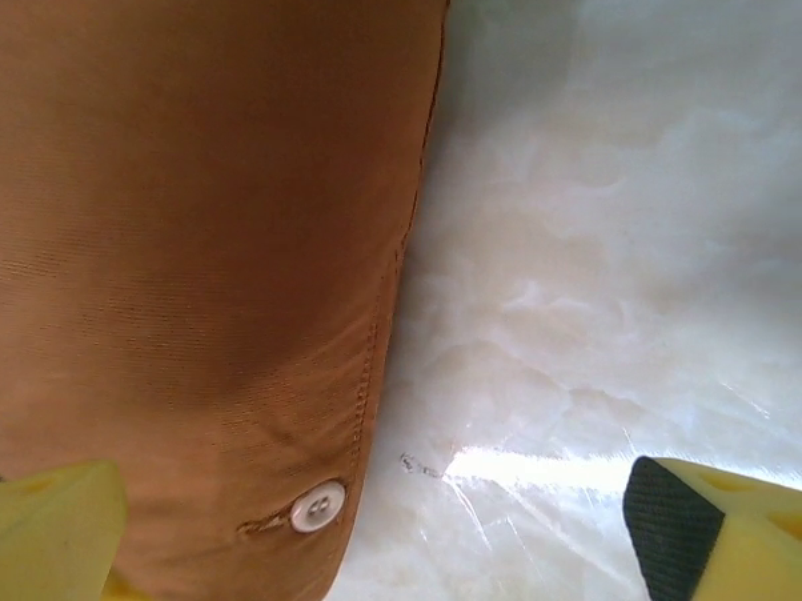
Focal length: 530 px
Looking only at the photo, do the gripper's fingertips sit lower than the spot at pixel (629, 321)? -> Yes
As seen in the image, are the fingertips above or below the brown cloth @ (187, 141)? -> Below
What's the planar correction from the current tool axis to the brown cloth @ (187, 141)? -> Left by 3.3 centimetres, then up by 5.6 centimetres
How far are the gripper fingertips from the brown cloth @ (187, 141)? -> Roughly 6.8 centimetres
